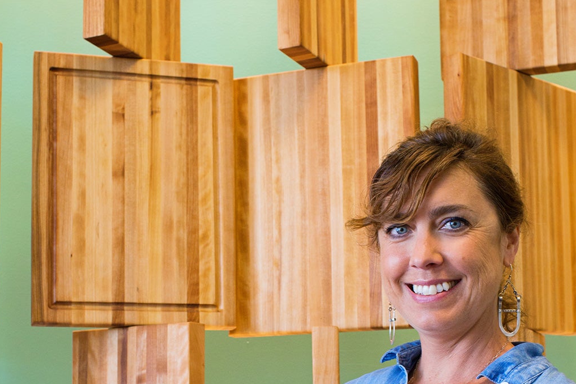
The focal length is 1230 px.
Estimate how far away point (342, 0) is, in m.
1.849
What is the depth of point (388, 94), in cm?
173.5
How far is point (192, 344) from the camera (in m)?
1.718
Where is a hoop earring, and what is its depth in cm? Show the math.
Position in the image: (504, 308)
Endpoints: (508, 337), (510, 264)
Apparent size = sqrt((510 - 508)^2 + (337 - 264)^2) = 73 px
True size: about 7.7 cm
Distance from the camera = focal length * true size / apparent size = 1230 * 7.7 / 73 = 129.7 cm
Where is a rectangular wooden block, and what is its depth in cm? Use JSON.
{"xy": [539, 175], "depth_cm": 177.4}
